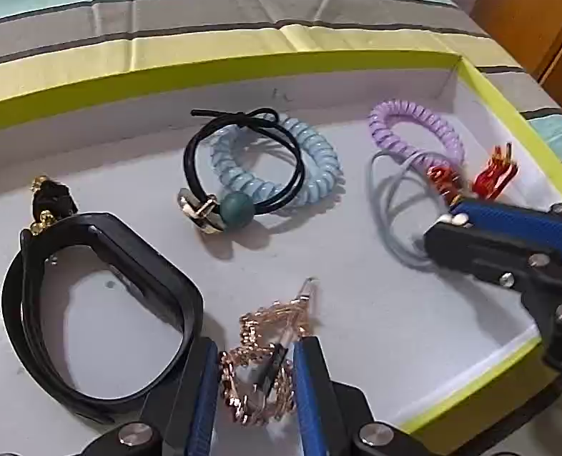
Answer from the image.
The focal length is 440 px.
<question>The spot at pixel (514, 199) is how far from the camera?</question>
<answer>About 21.4 cm.</answer>
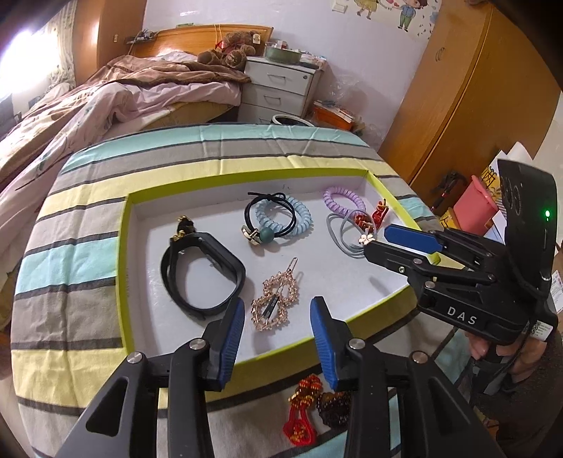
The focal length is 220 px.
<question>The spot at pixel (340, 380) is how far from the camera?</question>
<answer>About 6.4 cm.</answer>
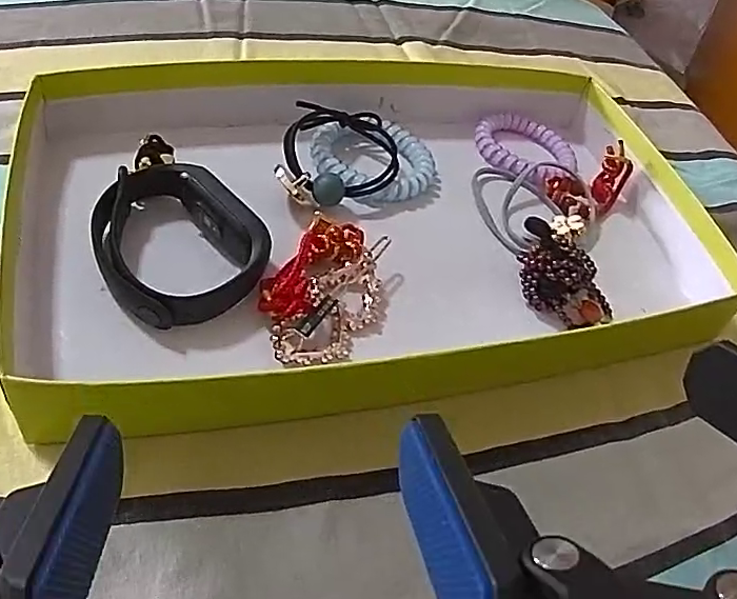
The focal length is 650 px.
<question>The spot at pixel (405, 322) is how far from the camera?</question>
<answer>About 22.6 cm.</answer>
